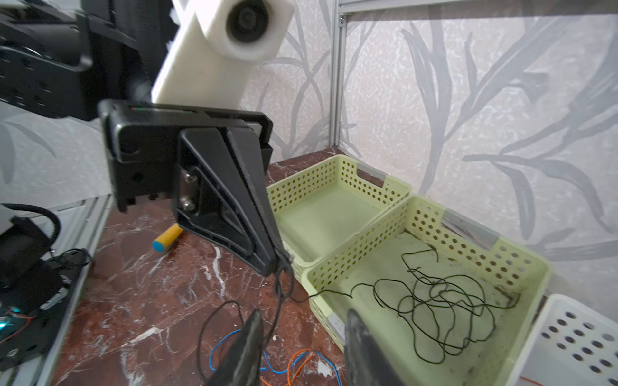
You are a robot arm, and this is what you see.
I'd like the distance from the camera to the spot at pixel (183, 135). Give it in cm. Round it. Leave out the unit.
11
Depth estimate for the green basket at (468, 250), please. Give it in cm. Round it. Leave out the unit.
38
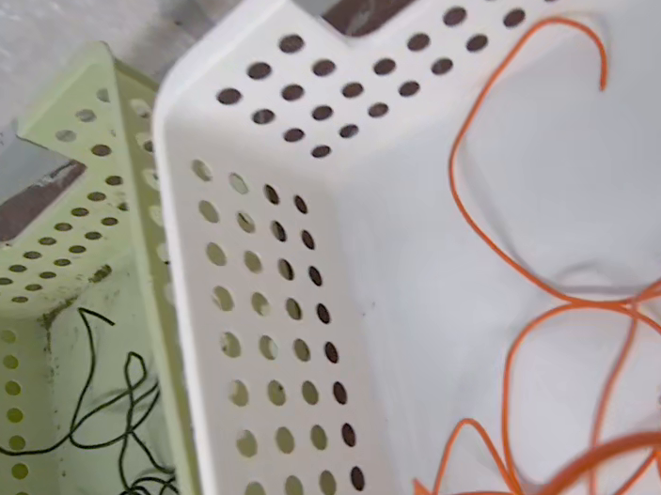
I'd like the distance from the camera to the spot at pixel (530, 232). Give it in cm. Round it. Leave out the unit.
21
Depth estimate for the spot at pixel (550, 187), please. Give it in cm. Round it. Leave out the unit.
21
